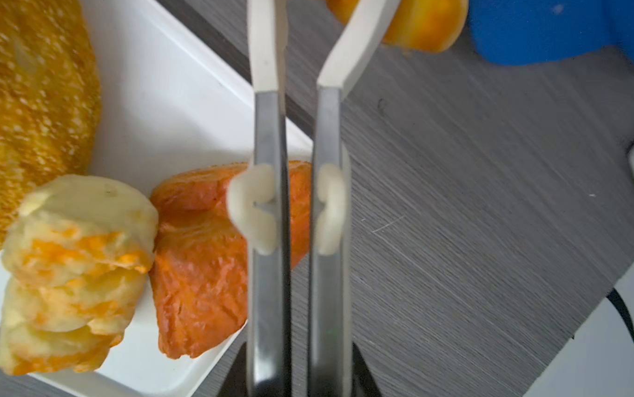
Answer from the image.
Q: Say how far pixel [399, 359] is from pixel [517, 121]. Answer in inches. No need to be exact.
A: It comes to 8 in.
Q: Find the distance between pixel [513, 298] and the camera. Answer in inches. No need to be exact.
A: Roughly 12 in.
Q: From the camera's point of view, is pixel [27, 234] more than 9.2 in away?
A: No.
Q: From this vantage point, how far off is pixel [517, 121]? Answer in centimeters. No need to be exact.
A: 25 cm, roughly.
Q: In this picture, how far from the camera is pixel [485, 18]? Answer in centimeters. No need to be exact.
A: I'd estimate 19 cm.
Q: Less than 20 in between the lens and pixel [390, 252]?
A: Yes.
